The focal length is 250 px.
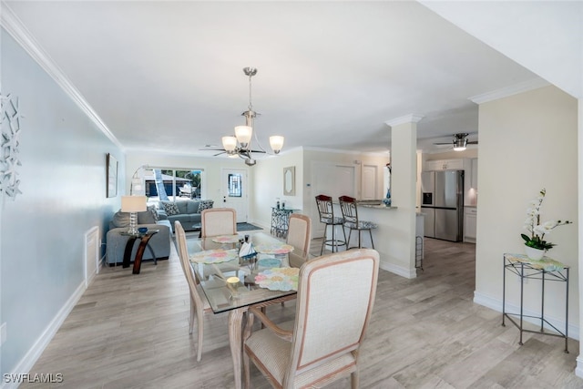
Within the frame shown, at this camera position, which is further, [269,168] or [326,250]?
[269,168]

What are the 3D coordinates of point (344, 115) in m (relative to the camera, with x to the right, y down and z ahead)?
(0.75, -1.12, 3.57)

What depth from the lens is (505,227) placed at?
2646 millimetres

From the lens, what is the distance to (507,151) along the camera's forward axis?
8.54 ft

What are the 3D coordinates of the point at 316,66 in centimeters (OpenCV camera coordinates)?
(21, -109, 215)

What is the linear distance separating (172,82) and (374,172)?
19.8ft

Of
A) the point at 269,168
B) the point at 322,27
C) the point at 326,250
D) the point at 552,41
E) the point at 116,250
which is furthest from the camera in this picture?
the point at 269,168

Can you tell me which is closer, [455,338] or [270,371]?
[270,371]

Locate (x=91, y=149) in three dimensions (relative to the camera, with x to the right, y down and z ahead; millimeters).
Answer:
(-2750, -614, 3469)

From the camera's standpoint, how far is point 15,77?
5.46 ft

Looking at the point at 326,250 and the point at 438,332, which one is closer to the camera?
the point at 438,332

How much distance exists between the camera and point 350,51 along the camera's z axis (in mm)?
1897

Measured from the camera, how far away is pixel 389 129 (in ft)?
14.4

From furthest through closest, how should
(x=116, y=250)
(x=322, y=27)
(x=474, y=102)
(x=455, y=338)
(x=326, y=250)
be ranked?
1. (x=326, y=250)
2. (x=116, y=250)
3. (x=474, y=102)
4. (x=455, y=338)
5. (x=322, y=27)

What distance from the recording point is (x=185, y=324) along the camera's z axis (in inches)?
93.2

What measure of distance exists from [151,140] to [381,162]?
6.00 meters

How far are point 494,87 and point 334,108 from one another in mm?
1651

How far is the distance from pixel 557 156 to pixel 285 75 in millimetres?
2566

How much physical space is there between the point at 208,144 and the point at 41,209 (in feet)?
13.5

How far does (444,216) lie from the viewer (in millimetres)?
5977

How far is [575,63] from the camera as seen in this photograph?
1395 mm

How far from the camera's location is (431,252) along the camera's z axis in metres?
4.97

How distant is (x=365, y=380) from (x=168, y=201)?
7.16 m
